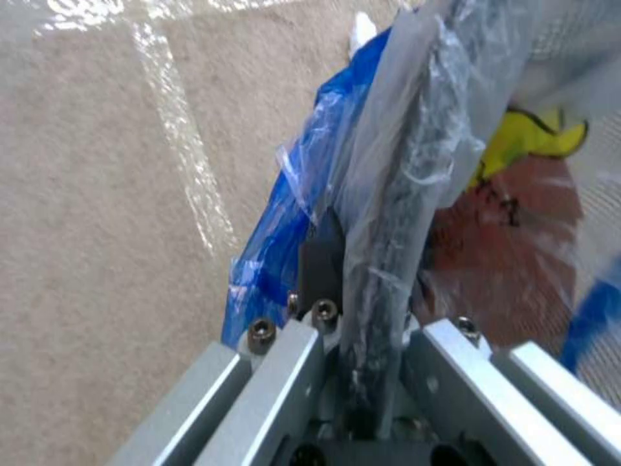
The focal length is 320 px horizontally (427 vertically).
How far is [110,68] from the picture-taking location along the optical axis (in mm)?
406

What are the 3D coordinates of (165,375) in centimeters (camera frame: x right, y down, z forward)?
(-17.2, 12.9, 37.3)

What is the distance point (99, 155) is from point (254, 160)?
19.9 cm

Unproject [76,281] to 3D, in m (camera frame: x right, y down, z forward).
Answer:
(-0.262, 0.042, 0.349)

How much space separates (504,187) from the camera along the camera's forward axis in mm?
182

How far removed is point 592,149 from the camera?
164 millimetres

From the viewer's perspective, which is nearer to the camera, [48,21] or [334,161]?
[334,161]

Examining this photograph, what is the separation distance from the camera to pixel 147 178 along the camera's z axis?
1.326ft

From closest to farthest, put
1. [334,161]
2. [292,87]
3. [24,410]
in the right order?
[334,161], [24,410], [292,87]

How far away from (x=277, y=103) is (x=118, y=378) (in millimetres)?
363

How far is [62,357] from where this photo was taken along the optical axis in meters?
0.332

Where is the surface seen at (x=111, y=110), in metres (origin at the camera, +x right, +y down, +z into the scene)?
(-0.253, -0.116, 0.398)

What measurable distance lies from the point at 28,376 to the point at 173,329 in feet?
0.453

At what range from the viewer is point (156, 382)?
0.367 m

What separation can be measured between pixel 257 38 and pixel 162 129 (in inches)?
7.89

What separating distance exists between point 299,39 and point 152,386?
0.469 meters

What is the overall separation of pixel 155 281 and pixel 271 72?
12.03 inches

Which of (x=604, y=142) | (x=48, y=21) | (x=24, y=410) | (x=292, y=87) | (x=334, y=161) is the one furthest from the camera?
(x=292, y=87)

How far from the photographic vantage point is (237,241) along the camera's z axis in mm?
444

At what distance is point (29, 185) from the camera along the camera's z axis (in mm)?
347

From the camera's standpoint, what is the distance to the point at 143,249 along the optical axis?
387 mm

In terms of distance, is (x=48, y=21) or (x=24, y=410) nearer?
(x=24, y=410)
